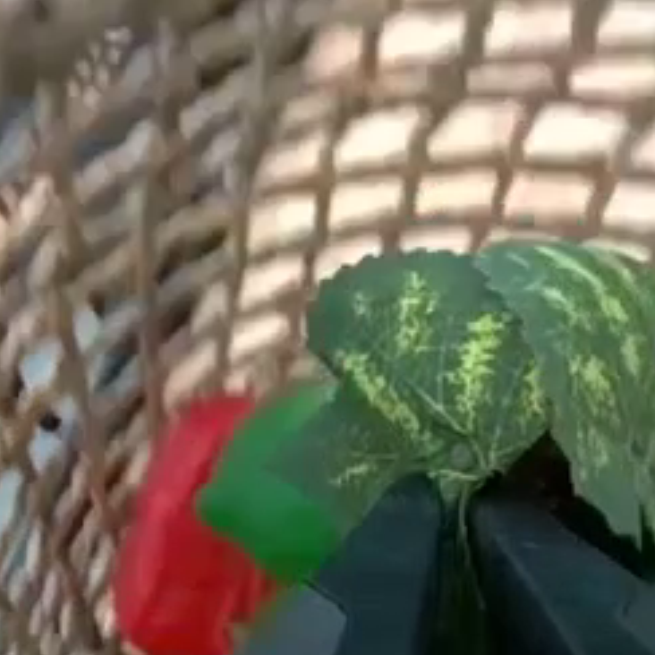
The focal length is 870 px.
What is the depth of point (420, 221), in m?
0.26
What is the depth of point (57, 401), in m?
0.23
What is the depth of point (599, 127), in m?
0.23
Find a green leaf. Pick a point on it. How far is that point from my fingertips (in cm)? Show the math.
Where the fingertips would meet: at (450, 525), depth ≈ 11.0 cm
Green leaf: at (412, 326), depth ≈ 10.3 cm
Ahead = object depth − fingertip depth = 10.3 − 11.0 = -0.7 cm
Right of the fingertips ≈ -0.5 cm
Down from the fingertips ≈ -2.5 cm
Total distance = √(ahead² + right² + down²) = √((-0.7)² + (-0.5)² + (-2.5)²) = 2.6 cm
